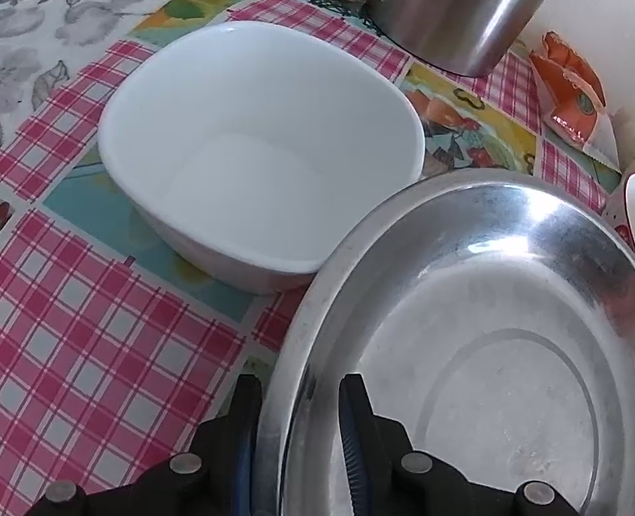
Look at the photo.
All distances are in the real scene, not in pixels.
Say how far the spot at [108, 69] is from the spot at [92, 353]. Answer in a sentence.

A string stretched from the spot at [108, 69] to the spot at [92, 353] would measure 0.167m.

Between the spot at [551, 64] and the spot at [600, 434], what's the distance? Answer in a sentence.

The vector from the spot at [551, 64] to the spot at [600, 434] has a length of 0.297m.

How far from the camera would you say the spot at [92, 353] is? Answer in a sentence.

Relative to the camera, the spot at [92, 353] sits at a depth of 0.143m.

Who's farther from the camera here, the spot at [51, 300] or the spot at [564, 149]? Answer in a sentence.

In this photo, of the spot at [51, 300] and the spot at [564, 149], the more distant one is the spot at [564, 149].

I want to know how far the spot at [178, 105] is from the camera. Answer in a sentence.

Along the camera's viewing axis, the spot at [178, 105] is 0.158m out.

